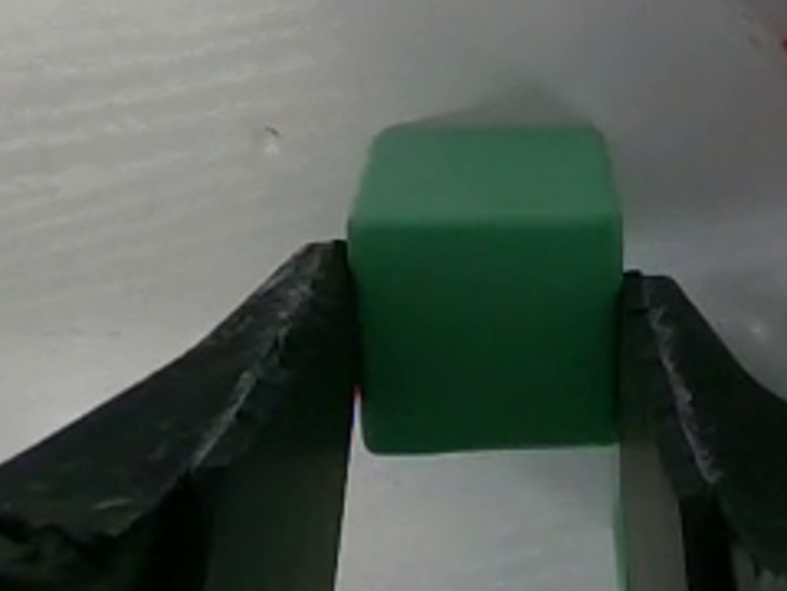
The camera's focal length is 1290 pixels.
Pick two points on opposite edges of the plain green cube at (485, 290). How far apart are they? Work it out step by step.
Physical size ~ 3.9 cm
Edges: (485, 129), (485, 448)
Apparent size = 448 - 129 = 319 px
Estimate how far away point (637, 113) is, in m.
0.165
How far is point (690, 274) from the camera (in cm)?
17.3
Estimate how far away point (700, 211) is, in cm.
17.0
